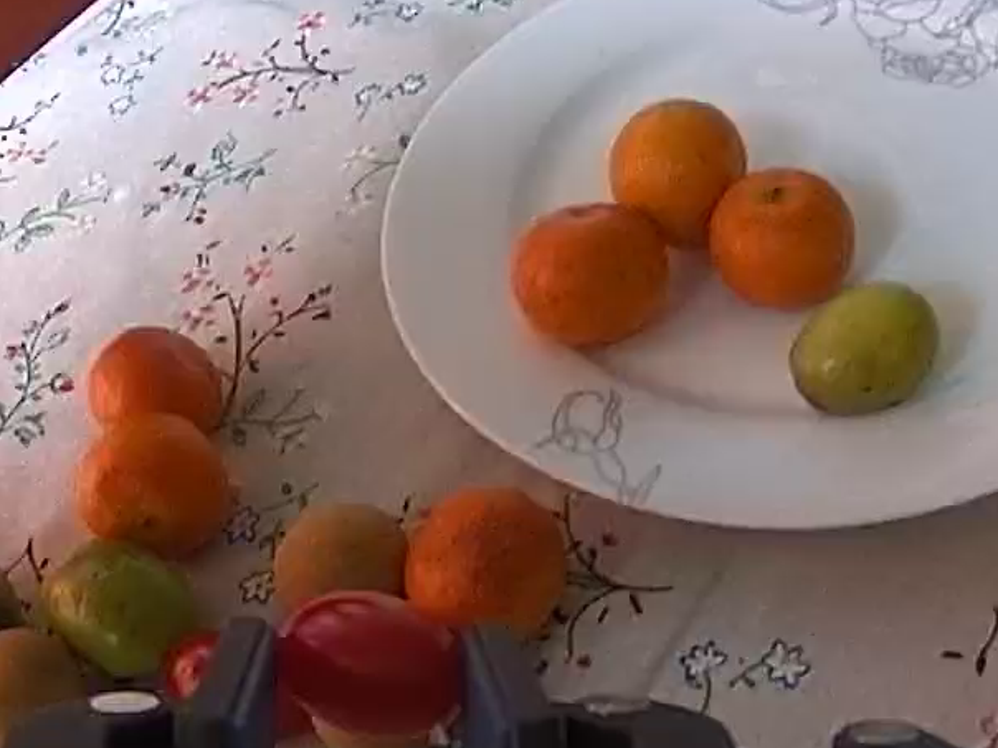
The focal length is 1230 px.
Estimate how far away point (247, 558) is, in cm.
26.5
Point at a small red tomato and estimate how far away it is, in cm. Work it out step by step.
Location: (364, 662)
Edges: (369, 591), (369, 735)
Size in pixels = 735 − 591 = 144 px
Physical size ≈ 1.7 cm
Distance = focal length × physical size / size in pixels = 1230 × 1.7 / 144 = 14.5 cm
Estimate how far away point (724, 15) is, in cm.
32.7
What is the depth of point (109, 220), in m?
0.376
